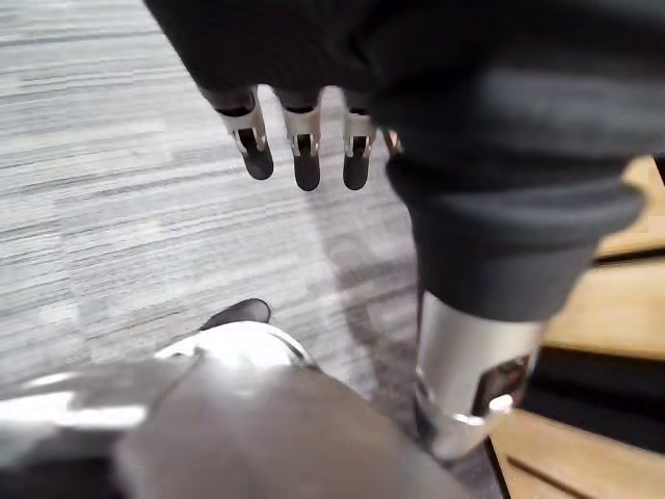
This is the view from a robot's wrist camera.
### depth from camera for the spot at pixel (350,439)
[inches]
5.6 inches from the camera.

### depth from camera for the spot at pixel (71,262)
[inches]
22.1 inches from the camera.

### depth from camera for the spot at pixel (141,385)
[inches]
8.0 inches from the camera.

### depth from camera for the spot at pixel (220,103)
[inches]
4.6 inches from the camera.

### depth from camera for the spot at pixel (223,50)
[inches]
2.8 inches from the camera.

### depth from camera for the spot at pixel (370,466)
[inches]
5.0 inches from the camera.

